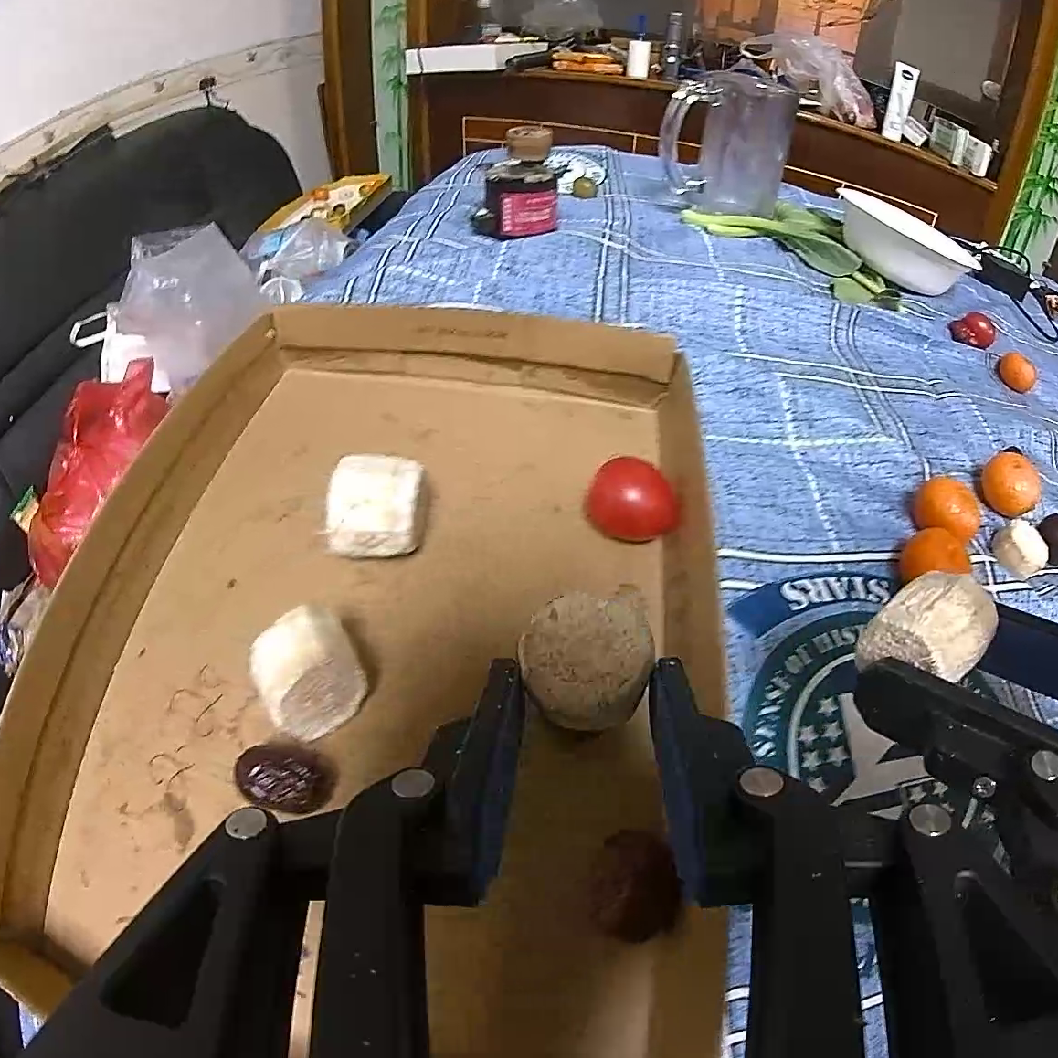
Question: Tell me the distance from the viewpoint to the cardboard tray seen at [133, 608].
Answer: The distance between the camera and the cardboard tray seen at [133, 608] comes out to 6.1 inches.

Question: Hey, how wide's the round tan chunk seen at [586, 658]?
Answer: Width-wise, the round tan chunk seen at [586, 658] comes in at 1.1 inches.

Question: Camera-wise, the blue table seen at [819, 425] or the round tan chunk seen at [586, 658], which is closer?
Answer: Of the blue table seen at [819, 425] and the round tan chunk seen at [586, 658], the shallower in depth is the round tan chunk.

